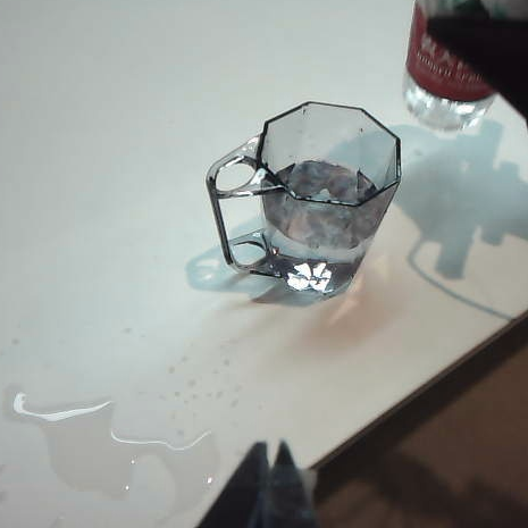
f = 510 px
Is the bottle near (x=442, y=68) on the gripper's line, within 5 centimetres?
No
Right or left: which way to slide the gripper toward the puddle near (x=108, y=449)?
Looks like left.
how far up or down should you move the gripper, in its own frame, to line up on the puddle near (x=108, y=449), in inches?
Go 5.8 inches down.
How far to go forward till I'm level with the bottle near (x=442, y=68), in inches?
Estimated 10.9 inches.
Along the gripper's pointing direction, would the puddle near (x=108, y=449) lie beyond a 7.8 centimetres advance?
Yes
